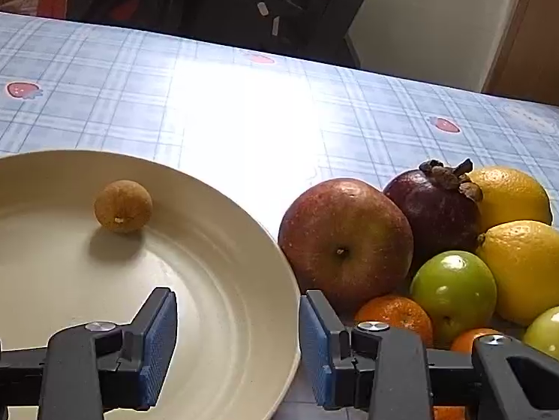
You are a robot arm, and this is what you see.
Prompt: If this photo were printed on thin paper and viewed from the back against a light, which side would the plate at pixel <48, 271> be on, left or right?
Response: right

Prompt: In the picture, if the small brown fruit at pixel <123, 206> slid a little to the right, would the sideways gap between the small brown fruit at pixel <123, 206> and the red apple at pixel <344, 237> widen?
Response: no

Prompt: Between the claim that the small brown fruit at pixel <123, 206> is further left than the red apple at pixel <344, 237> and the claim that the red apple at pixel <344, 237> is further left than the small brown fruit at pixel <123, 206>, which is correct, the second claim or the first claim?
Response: the first claim

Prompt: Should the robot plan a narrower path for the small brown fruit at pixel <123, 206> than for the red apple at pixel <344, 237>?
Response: yes

